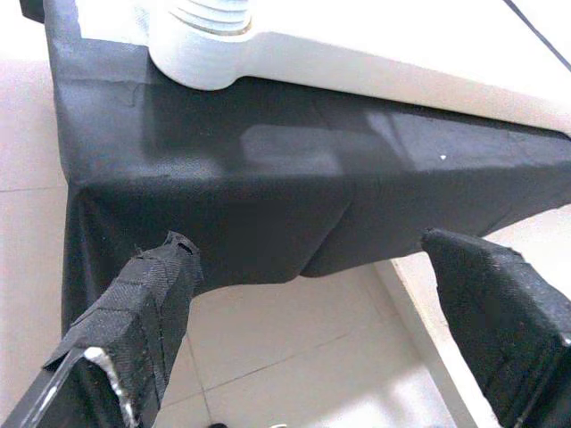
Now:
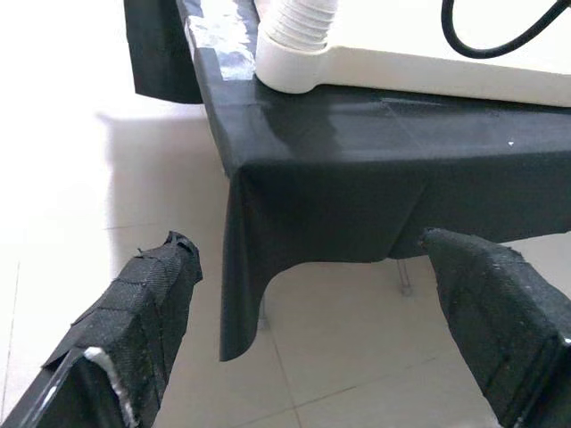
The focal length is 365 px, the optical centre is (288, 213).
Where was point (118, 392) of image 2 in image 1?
on the gripper
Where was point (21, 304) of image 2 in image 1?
out of view
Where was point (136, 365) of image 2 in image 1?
on the gripper
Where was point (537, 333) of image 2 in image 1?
on the gripper
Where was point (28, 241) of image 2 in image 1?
out of view
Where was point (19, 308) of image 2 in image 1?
out of view
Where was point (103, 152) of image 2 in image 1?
out of view
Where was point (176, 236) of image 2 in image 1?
on the gripper
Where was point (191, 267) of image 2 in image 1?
on the gripper
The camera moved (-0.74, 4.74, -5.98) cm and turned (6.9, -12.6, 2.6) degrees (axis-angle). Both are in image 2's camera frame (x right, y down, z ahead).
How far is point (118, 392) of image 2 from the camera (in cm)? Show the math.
In image 1: it moves with the camera, so can't triangulate
Estimated depth ~ 6.3 cm
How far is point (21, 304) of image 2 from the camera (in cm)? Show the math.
In image 1: out of view, so can't triangulate
Estimated depth ~ 77.9 cm
